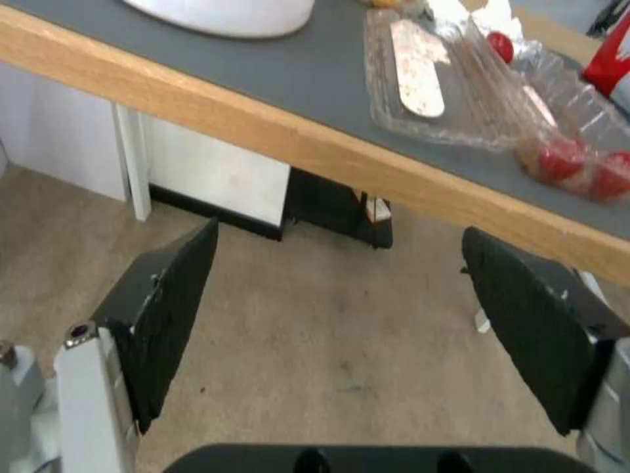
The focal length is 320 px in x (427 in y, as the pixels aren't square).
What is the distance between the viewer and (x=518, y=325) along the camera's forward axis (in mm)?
95

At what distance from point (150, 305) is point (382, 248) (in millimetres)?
1267

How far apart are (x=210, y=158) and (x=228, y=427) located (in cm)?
63.4

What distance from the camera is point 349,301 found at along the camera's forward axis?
111.2 centimetres

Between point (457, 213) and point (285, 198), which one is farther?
point (285, 198)

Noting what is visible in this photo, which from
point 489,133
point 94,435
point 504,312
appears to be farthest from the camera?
point 489,133

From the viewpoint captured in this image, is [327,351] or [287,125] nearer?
[287,125]

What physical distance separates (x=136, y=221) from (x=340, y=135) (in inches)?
43.83

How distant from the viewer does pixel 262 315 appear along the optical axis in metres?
1.005

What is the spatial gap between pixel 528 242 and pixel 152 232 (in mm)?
1135

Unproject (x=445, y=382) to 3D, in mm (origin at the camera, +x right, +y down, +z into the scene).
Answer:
(423, 345, 1021)

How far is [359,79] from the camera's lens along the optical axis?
25.0cm

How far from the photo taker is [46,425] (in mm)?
67

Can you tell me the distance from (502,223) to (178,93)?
21.5 centimetres

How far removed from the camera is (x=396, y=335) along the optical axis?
1.078m

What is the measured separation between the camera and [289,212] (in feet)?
4.091

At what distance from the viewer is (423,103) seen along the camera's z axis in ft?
0.789

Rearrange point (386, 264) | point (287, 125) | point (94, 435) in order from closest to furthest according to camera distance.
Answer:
point (94, 435) → point (287, 125) → point (386, 264)

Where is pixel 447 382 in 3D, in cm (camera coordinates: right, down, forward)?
(42.8, 34.6, 102.3)

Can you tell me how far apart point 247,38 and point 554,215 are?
0.235m

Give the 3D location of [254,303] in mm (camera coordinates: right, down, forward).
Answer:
(-190, 155, 1025)

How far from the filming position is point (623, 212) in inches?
9.27

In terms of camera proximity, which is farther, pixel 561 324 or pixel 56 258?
pixel 56 258
